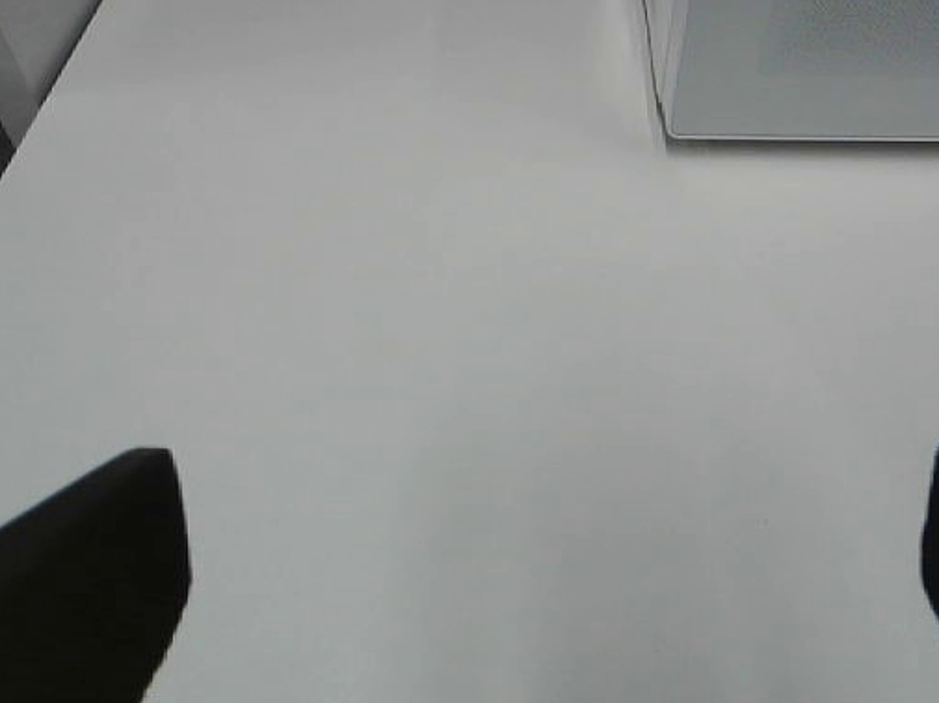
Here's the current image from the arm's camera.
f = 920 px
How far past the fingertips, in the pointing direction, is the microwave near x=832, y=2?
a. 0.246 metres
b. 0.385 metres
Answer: b.
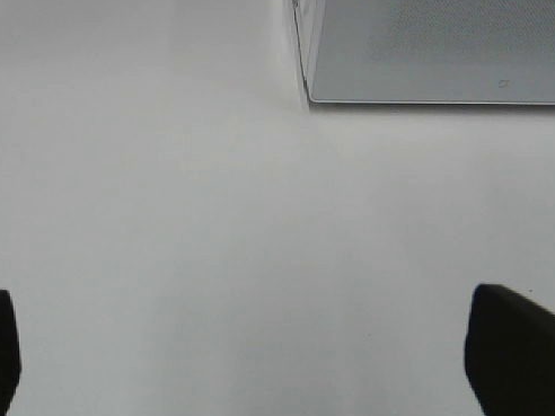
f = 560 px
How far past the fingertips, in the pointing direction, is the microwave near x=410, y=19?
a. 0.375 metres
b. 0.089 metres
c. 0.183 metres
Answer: a.
